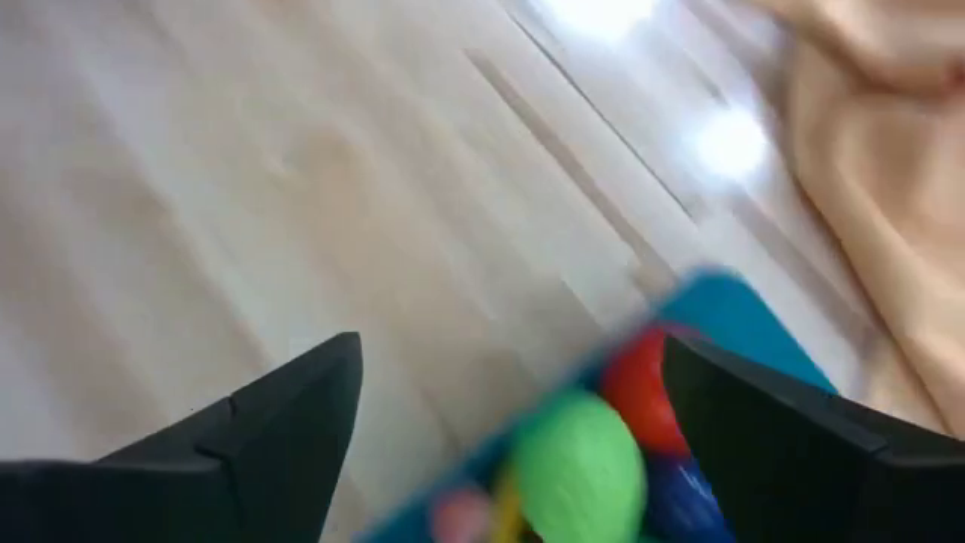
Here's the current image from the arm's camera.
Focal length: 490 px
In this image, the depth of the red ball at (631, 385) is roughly 0.20 meters.
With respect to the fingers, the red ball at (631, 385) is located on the right.
